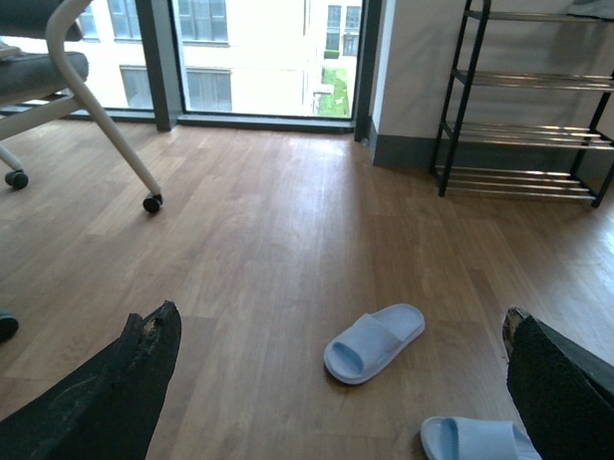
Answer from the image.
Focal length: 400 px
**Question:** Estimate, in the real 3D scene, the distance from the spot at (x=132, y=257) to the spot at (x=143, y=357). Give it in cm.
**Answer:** Looks like 95.9 cm.

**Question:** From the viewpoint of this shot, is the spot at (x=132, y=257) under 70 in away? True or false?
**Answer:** true

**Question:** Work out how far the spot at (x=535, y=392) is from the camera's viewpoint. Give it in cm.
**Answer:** 8.5 cm.

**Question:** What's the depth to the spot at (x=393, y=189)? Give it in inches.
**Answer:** Roughly 51.6 in from the viewpoint.

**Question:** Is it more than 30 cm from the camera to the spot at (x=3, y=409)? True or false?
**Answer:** true

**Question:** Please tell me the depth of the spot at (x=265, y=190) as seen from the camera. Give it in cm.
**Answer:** 129.4 cm.

